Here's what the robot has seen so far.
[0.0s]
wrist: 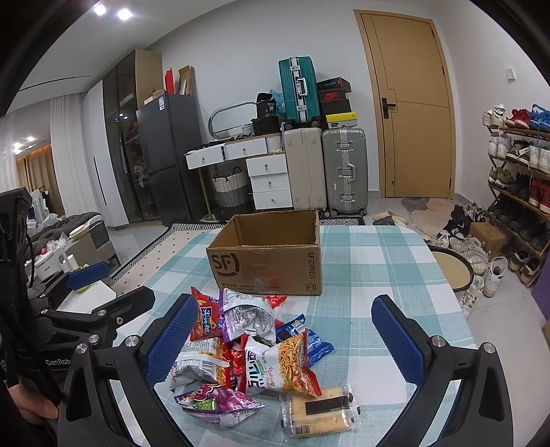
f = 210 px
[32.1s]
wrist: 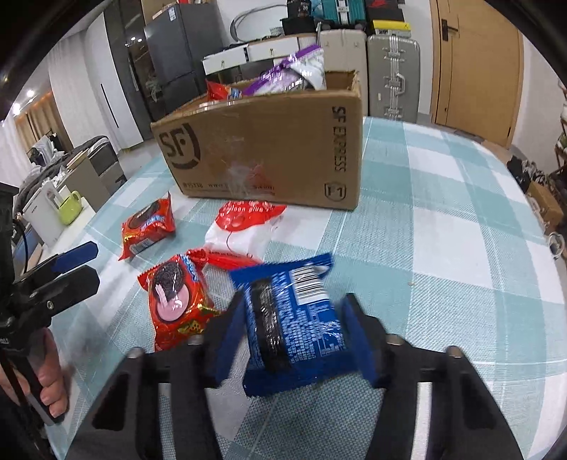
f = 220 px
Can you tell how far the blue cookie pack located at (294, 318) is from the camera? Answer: Roughly 0.11 m.
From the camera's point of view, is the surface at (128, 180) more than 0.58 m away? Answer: no
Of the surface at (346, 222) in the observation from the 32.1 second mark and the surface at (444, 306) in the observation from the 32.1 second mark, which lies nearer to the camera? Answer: That would be the surface at (444, 306) in the observation from the 32.1 second mark.
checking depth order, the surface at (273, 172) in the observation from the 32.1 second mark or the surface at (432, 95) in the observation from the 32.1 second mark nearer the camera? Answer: The surface at (273, 172) in the observation from the 32.1 second mark is in front.
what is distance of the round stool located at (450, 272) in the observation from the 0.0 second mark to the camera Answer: 0.61 m.
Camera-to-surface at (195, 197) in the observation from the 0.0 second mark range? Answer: About 2.29 m.
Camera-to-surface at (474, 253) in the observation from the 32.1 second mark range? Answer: That's 0.15 m.
